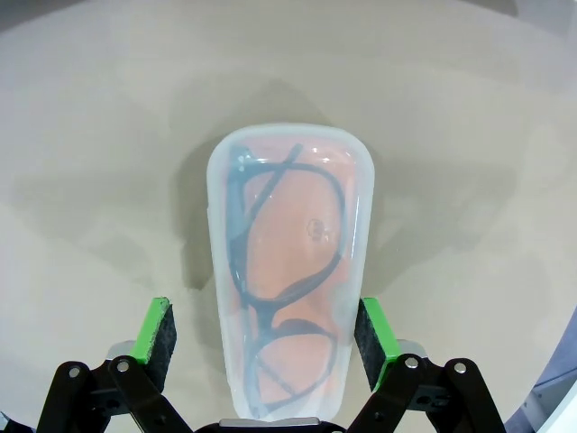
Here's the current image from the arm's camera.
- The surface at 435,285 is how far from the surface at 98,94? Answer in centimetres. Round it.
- 19 centimeters
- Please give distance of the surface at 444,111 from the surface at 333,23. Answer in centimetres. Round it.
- 6 centimeters
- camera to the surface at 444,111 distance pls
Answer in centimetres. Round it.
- 13 centimeters
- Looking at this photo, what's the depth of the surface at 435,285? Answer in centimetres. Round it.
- 16 centimeters
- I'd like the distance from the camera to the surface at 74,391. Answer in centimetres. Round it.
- 7 centimeters
